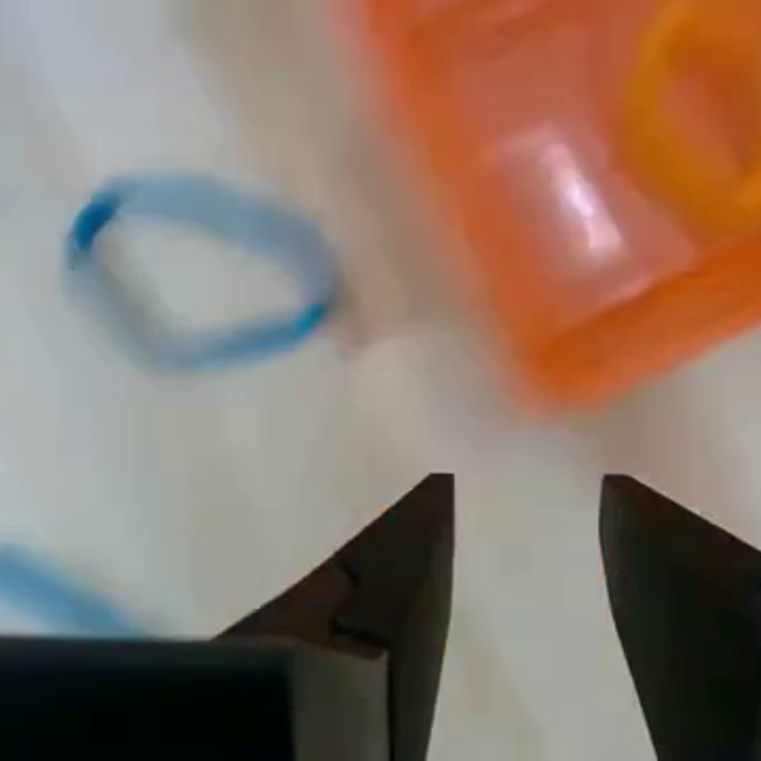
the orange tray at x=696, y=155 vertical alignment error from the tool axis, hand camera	Up 49 millimetres
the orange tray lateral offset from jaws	Right 52 millimetres
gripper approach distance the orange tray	99 millimetres
